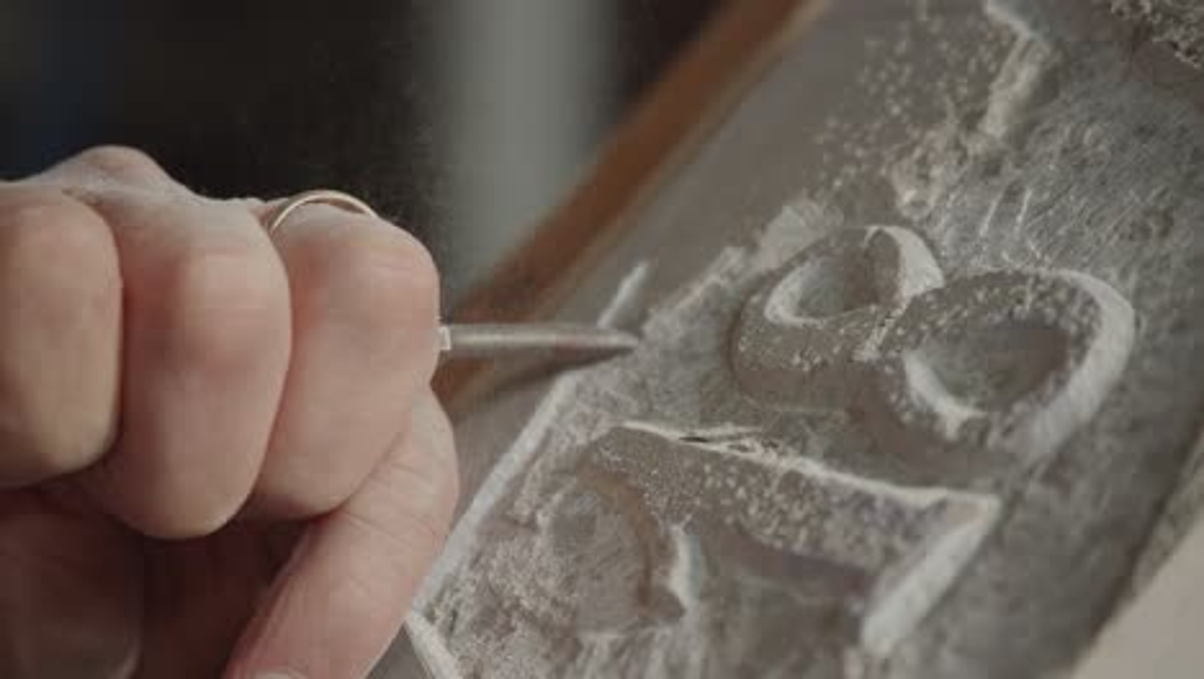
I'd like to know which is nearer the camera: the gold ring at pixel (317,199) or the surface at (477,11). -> gold ring at pixel (317,199)
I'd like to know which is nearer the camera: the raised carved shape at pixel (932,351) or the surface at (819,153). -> raised carved shape at pixel (932,351)
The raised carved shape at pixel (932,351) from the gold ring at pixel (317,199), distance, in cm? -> 9.8
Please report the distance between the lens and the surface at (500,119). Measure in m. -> 0.415
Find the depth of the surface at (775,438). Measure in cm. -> 36.0
